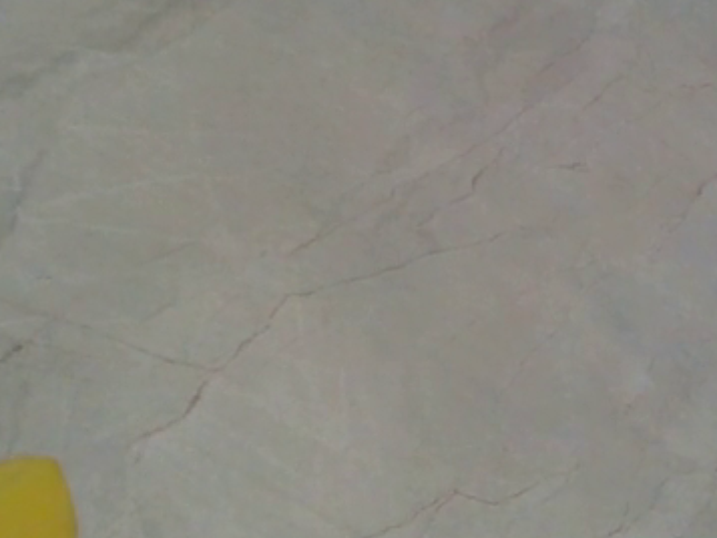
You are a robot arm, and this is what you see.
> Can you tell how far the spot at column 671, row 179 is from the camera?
~34.8 cm
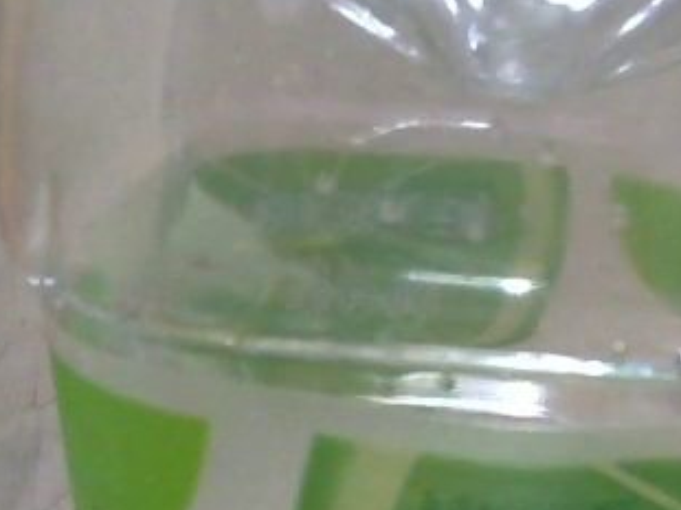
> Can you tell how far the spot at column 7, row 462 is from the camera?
~15.9 cm
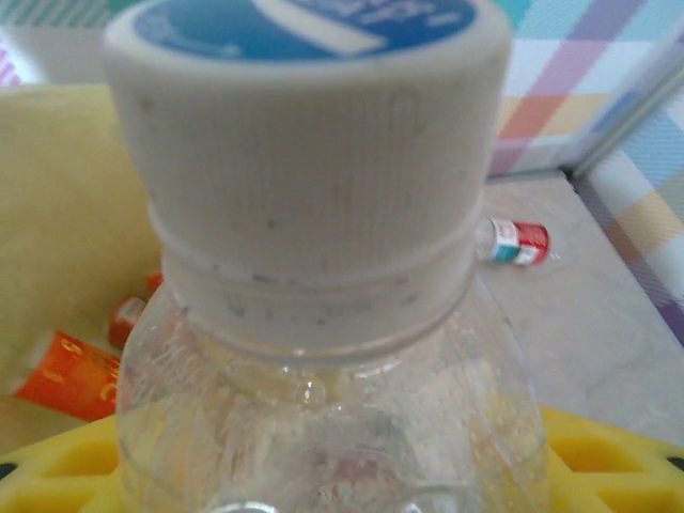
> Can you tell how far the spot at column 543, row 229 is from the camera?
~62.2 cm
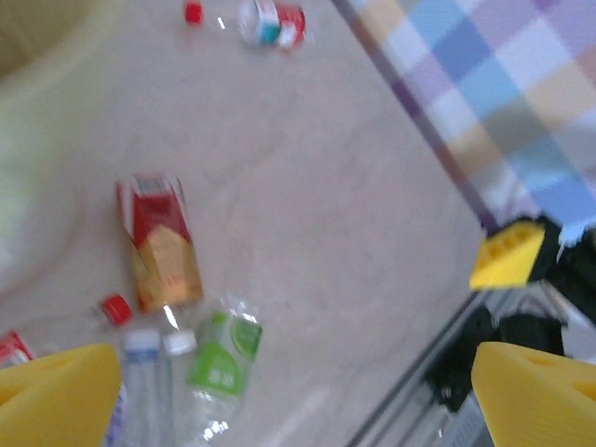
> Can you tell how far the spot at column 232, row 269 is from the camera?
~45.3 cm
